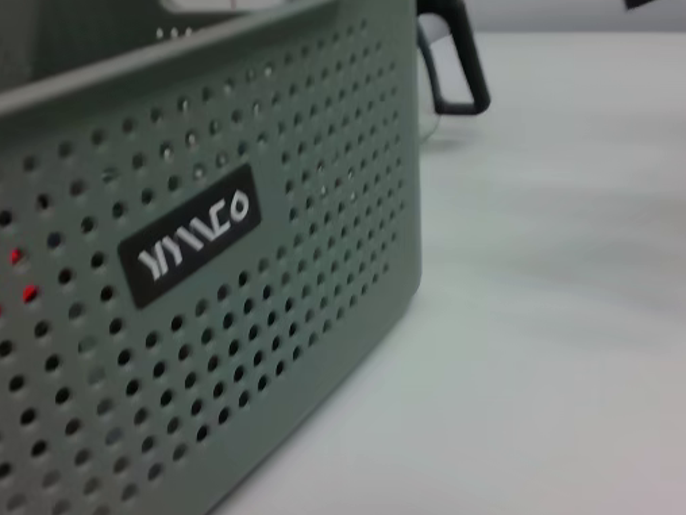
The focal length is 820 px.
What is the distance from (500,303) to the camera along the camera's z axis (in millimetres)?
393

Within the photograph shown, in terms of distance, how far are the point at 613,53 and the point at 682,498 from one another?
1.900ft

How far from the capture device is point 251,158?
25.7 centimetres

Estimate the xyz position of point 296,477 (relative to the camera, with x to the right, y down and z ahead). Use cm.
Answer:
(-1.7, 7.9, 29.6)

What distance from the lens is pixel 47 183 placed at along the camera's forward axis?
19.5cm

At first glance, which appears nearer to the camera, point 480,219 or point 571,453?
point 571,453

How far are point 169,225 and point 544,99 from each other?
500 mm

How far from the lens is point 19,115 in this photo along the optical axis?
0.180m

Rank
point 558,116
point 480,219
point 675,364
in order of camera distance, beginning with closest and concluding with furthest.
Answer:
point 675,364 < point 480,219 < point 558,116

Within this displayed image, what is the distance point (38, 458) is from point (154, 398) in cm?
3.9

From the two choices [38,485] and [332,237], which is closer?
[38,485]

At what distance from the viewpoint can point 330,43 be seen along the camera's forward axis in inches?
11.24

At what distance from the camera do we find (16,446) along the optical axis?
0.201 m

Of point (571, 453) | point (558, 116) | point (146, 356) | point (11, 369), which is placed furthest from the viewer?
point (558, 116)

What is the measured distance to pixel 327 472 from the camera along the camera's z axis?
0.297 meters

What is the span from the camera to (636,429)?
0.305m

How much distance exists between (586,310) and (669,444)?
0.094 meters

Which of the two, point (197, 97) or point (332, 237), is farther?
point (332, 237)

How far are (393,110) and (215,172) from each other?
0.378 feet

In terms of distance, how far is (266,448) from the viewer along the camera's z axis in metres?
0.291

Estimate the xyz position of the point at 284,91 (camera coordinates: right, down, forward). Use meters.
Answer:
(-0.019, -0.054, 0.266)

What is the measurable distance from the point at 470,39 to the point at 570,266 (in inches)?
8.42

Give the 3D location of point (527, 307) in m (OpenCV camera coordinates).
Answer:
(0.085, 0.023, 0.386)
